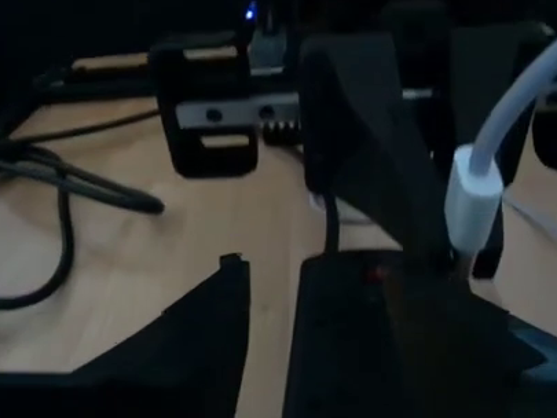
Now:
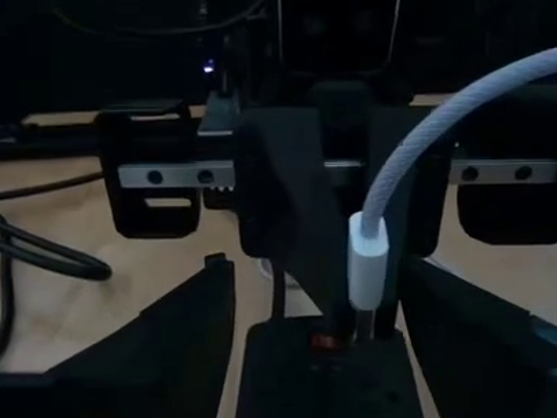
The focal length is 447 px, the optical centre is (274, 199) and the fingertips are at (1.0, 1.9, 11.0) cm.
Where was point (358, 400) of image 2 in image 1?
[421, 331]
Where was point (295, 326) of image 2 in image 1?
[350, 260]
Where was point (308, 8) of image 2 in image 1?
out of view
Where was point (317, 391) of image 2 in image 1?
[373, 321]
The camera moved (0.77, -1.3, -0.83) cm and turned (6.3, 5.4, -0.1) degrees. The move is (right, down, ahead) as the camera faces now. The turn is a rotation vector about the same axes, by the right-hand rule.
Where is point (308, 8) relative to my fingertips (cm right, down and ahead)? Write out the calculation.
In image 1: out of view, so can't triangulate
Depth ≈ 16.5 cm
Right of the camera = (x - centre x) * depth / focal length = (308 - 274) * 16.5 / 447 = 1.3 cm
Down from the camera = (y - centre y) * depth / focal length = (8 - 199) * 16.5 / 447 = -7.1 cm
From the fingertips = (right, down, depth) - fingertips = (1.3, -7.1, 16.5) - (1.0, 1.9, 11.0) = (0.3, -9.0, 5.5) cm
Between the fingers? no
